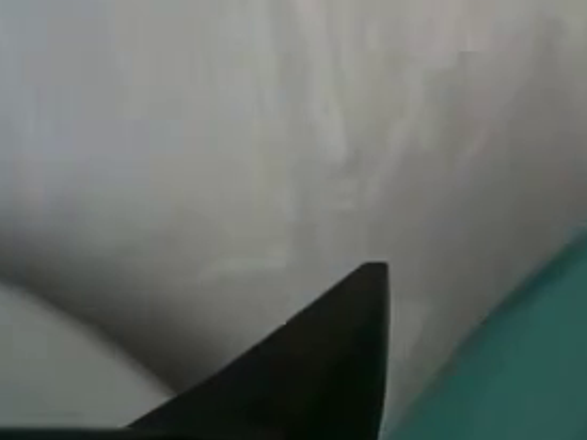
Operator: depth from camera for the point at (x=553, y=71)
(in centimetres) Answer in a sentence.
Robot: It's roughly 13.3 cm from the lens.
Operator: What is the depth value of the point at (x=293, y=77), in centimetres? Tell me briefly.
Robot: Approximately 14.8 cm.
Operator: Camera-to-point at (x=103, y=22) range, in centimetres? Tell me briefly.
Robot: Depth: 15.8 cm.
